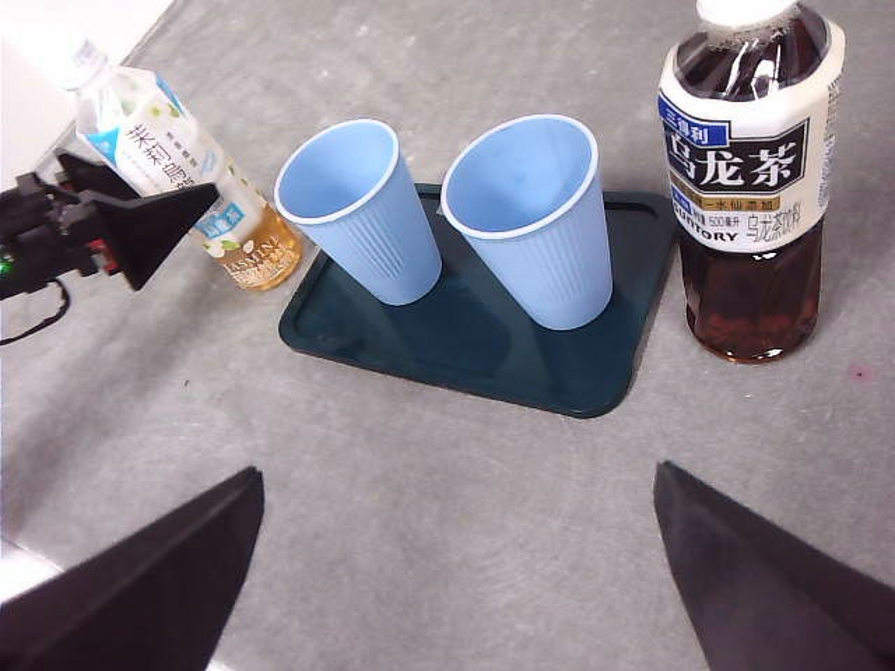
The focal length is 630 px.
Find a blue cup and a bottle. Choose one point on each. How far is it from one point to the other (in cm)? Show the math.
Blue cup: pixel (346, 189), depth: about 42.3 cm
Bottle: pixel (747, 87), depth: about 20.9 cm
Gap across the image: about 17.1 cm
Depth gap = 42.3 - 20.9 = 21.4 cm
Straight-line distance = sqrt(gap across the image^2 + depth gap^2) = sqrt(17.1^2 + 21.4^2) = 27.4 cm
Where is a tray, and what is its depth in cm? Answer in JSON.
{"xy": [464, 338], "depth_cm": 41.3}
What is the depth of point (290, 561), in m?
0.377
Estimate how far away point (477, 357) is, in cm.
40.2
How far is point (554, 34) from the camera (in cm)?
55.6
